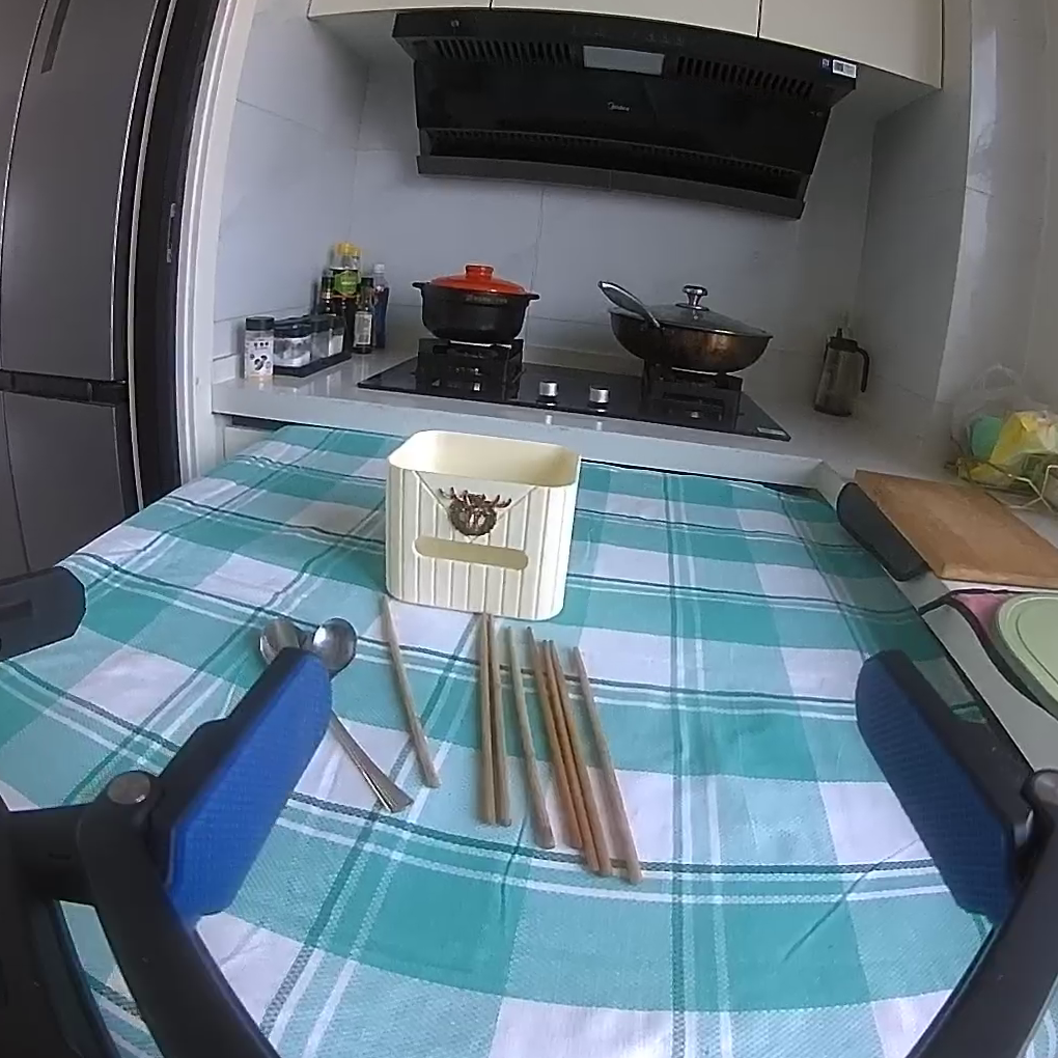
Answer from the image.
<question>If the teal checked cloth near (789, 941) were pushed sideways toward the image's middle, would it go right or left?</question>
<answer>left</answer>
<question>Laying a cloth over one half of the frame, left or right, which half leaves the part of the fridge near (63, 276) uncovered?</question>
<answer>right</answer>
